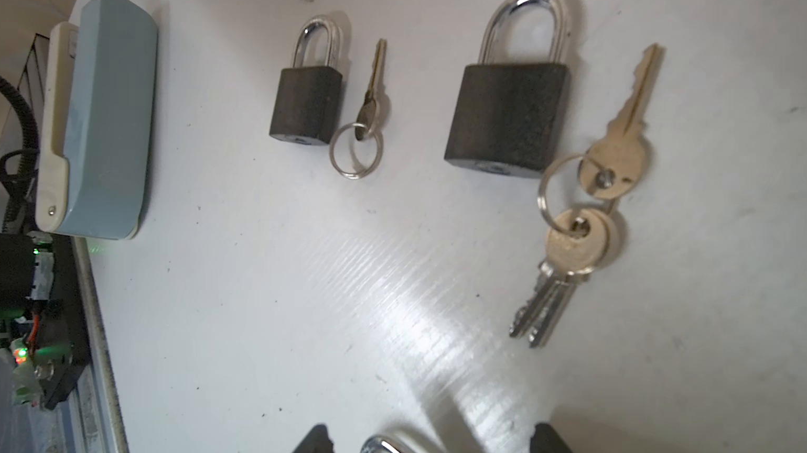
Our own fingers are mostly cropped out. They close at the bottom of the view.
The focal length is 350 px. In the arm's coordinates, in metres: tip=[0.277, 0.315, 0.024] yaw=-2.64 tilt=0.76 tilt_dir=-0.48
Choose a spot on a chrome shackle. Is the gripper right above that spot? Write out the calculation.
Chrome shackle: at (402, 452)
Where the gripper would land: (458, 422)
Error right in the image ≈ -0.020 m
Error up in the image ≈ -0.011 m
Image right, in the arm's axes = (cos(yaw), sin(yaw)) = (cos(-2.64), sin(-2.64)) = (-0.877, -0.481)
Image up, in the arm's axes = (-sin(yaw), cos(yaw)) = (0.481, -0.877)
Move = error right × image right + error up × image up = -0.020 × (-0.877, -0.481) + (-0.011) × (0.481, -0.877) = (0.012, 0.019) m
New position = tip + move = (0.277, 0.315) + (0.012, 0.019) = (0.289, 0.334) m
Length of the move = √(0.012² + 0.019²) = 0.022 m
Lined up (within 0.02 m)? 0.022 ≥ 0.02, so no
